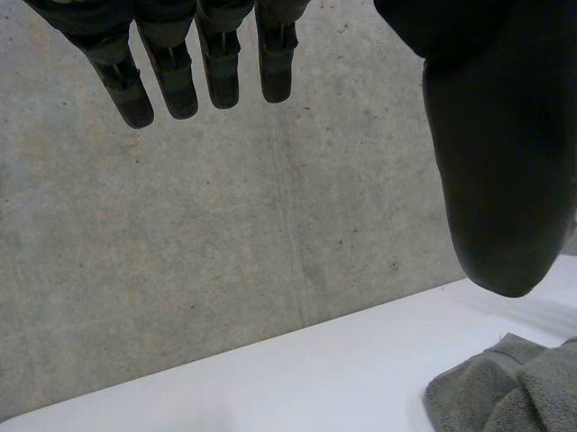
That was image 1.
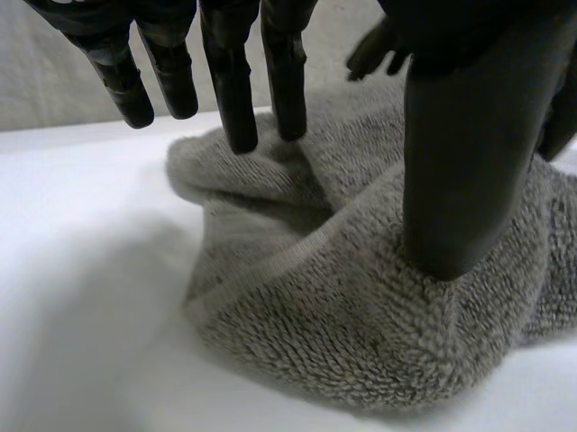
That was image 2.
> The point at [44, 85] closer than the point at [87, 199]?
no
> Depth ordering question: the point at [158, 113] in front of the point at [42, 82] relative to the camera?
no
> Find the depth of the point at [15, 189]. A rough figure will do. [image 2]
28 cm
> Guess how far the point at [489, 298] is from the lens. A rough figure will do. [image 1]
70 cm
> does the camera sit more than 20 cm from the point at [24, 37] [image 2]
yes
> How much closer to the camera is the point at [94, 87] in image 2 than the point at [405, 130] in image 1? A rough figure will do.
21 cm
